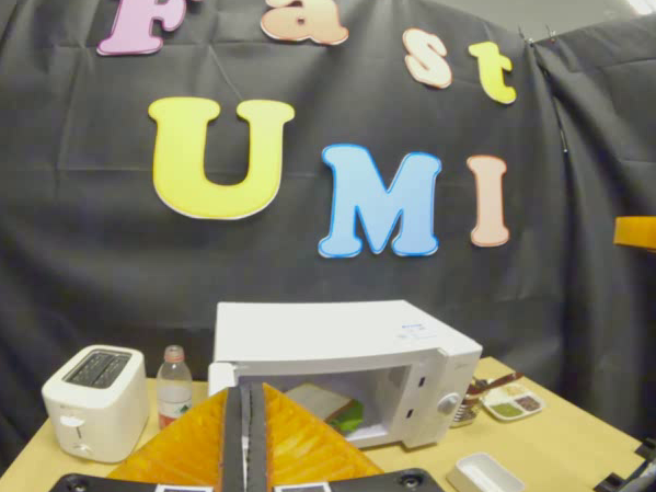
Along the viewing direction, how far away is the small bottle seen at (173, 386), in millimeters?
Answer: About 490 millimeters.
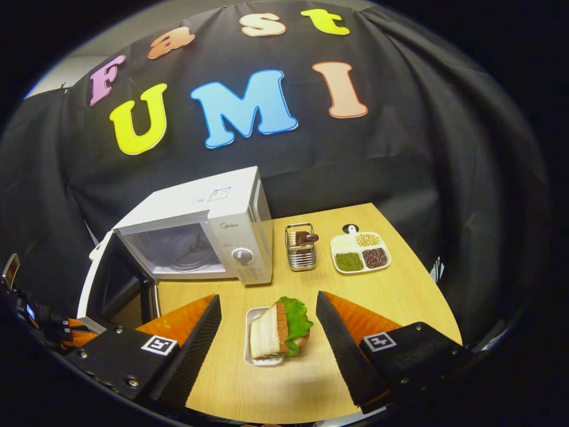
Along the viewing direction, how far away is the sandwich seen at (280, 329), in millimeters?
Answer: About 241 millimeters.
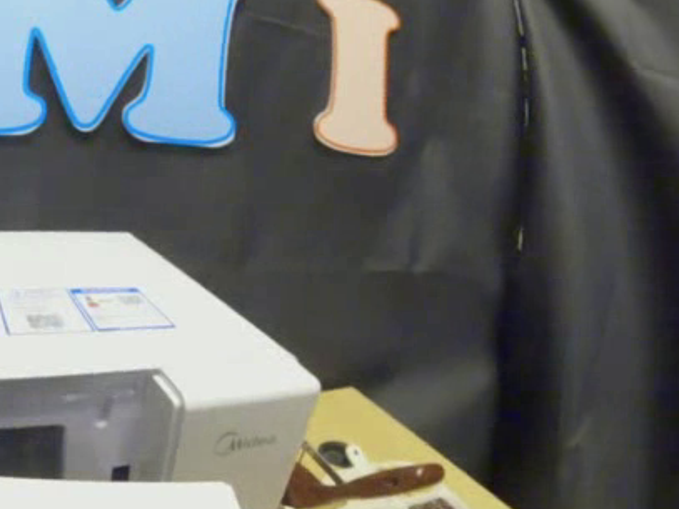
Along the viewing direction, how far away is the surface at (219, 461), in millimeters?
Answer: About 225 millimeters.
